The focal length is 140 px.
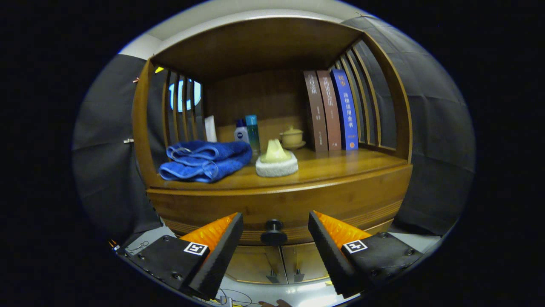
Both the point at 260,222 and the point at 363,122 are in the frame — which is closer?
the point at 260,222

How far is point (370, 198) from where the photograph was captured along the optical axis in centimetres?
17.7

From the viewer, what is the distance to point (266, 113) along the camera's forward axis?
50.2 cm

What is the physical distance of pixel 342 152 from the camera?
0.33 m

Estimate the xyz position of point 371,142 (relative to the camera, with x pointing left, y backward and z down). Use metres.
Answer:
(-0.262, -0.315, -0.052)

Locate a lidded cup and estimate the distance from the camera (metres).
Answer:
(292, 137), 0.421 metres

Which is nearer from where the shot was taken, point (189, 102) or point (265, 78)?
point (189, 102)

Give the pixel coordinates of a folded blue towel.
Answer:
(207, 159)

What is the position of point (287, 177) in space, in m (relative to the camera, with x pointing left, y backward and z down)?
(-0.018, -0.214, 0.033)

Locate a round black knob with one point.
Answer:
(273, 232)

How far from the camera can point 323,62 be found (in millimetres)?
377

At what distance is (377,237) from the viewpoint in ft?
0.20

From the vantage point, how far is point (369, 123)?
308 mm

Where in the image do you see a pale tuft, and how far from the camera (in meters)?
[276, 166], 0.218 meters

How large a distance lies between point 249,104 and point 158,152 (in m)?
0.92

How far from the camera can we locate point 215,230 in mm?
96

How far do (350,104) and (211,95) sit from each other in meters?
0.52

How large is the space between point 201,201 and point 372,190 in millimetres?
265

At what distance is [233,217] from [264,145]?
424mm

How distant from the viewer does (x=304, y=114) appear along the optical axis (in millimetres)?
497

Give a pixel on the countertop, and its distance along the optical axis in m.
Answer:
[336, 166], 0.233 m

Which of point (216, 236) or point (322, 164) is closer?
point (216, 236)
